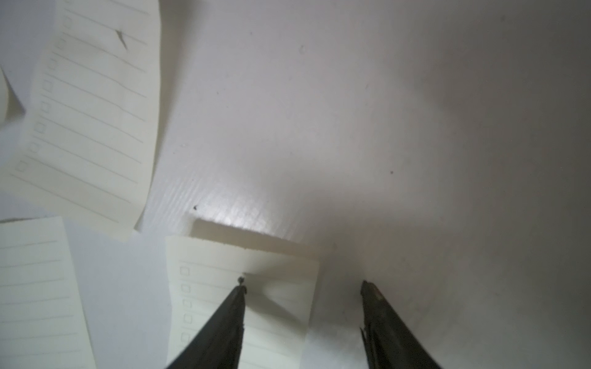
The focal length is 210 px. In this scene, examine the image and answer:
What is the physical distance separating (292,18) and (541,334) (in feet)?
0.569

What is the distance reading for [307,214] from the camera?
0.097 metres

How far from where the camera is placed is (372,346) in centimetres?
8.1

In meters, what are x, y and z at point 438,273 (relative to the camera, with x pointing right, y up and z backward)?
(0.064, -0.040, -0.096)

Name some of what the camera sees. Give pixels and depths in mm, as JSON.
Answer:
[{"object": "white desk", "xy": [383, 127], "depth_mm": 90}]

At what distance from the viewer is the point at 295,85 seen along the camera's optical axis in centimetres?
9.0

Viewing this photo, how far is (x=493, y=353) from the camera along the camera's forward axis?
0.098 metres

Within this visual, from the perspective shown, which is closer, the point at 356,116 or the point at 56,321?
the point at 356,116

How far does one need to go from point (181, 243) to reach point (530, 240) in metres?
0.161

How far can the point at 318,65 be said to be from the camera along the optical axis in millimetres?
88

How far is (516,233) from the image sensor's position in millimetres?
91

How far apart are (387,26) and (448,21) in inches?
0.96

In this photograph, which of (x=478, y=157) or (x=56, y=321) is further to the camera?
(x=56, y=321)

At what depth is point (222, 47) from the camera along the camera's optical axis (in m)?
0.090

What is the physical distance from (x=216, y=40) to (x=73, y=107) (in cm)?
7.7

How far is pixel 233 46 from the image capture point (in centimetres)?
8.9

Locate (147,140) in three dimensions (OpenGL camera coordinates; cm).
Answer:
(-7.2, 1.8, -9.7)
